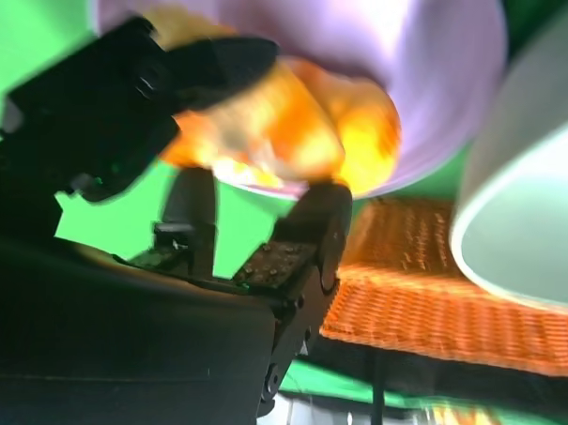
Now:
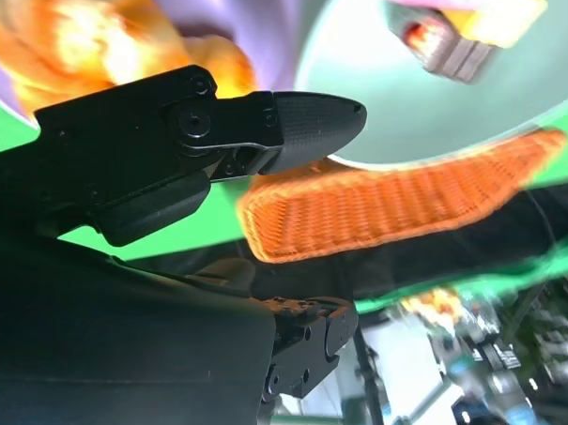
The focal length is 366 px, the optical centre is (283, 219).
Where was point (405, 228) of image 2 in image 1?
[485, 351]
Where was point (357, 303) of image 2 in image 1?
[386, 394]
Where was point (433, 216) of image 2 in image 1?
[525, 351]
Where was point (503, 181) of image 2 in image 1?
out of view
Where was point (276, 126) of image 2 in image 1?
moved
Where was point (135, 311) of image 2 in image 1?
on the gripper
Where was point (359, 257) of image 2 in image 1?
hidden
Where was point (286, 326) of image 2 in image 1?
on the gripper
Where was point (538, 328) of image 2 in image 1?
out of view
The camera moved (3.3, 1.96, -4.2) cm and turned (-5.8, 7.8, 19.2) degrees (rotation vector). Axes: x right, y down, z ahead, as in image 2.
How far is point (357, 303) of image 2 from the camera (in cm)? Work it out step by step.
Same point in image 1: (386, 394)
Lens distortion: small
With the camera's turn undone = (386, 394) rotated by (5.8, -7.8, -19.2) degrees = (374, 314)
Disparity in x = 374 − 357 = 17 px
Pixels from centre = 374 − 283 = 91 px
Depth = (focal length × move right − pixels from centre × move ahead) ÷ disparity = (366 × 3.3 − 91 × (-4.2)) ÷ 17 = (1207.8 − (-382.2)) ÷ 17 = 1590 ÷ 17 = 93.5 cm
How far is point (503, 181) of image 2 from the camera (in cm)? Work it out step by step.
Same point in image 1: out of view, so can't triangulate
Estimated depth ≈ 40.0 cm
